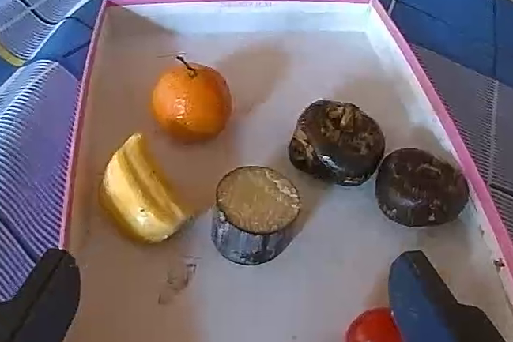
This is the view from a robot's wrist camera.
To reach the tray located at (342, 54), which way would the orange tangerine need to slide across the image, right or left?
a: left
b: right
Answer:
b
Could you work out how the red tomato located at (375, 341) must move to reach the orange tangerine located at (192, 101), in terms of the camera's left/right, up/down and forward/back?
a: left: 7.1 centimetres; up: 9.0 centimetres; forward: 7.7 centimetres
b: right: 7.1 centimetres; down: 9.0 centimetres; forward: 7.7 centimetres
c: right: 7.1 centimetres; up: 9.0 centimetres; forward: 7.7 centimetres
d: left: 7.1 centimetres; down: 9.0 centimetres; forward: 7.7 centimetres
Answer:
a
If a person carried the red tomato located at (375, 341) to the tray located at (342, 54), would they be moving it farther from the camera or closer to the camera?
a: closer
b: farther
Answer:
b
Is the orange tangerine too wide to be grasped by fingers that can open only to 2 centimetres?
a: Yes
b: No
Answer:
a
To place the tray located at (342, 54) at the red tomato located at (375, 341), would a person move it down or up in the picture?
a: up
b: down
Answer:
b
